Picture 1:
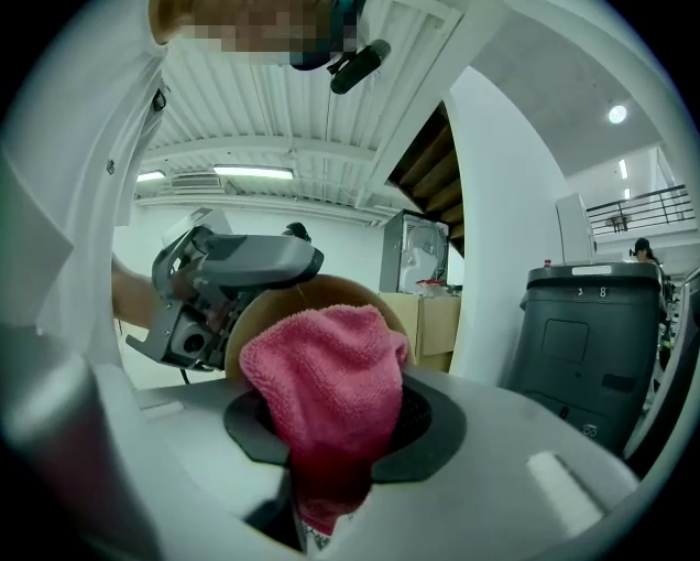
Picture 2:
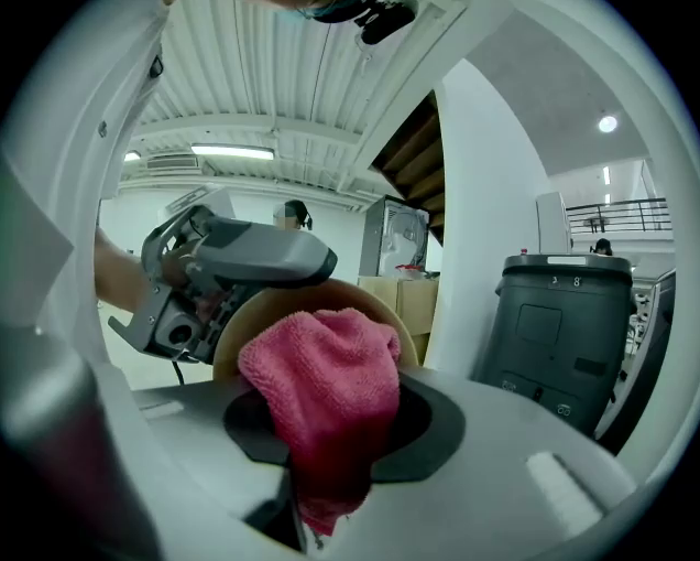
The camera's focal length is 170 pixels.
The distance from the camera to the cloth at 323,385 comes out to 0.07 m.
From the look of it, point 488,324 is 0.78 m from the camera.
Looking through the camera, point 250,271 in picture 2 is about 0.08 m away.
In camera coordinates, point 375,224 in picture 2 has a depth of 1.64 m.
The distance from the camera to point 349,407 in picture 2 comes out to 0.07 m.
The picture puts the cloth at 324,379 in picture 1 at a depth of 0.07 m.
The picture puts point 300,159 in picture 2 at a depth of 2.32 m.
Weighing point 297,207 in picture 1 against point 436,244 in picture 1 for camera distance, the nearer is point 436,244 in picture 1.
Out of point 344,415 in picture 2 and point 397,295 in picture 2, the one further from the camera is point 397,295 in picture 2.
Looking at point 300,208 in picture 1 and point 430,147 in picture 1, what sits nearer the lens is point 430,147 in picture 1.
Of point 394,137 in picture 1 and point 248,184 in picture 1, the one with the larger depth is point 248,184 in picture 1.
